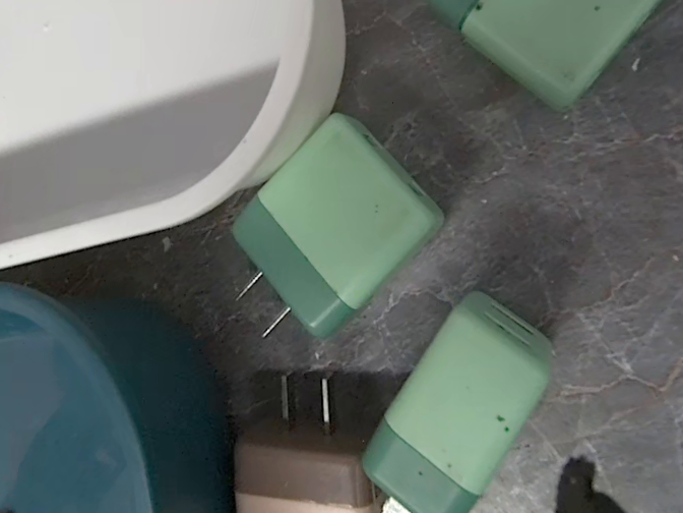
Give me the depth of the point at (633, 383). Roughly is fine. Approx. 0.19 meters.
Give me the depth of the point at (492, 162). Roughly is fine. Approx. 0.20 meters.
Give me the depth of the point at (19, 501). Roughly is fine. Approx. 0.26 meters.
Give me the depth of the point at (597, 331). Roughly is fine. Approx. 0.19 meters.
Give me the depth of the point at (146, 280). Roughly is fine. Approx. 0.24 meters.
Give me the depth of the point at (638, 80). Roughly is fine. Approx. 0.19 meters.
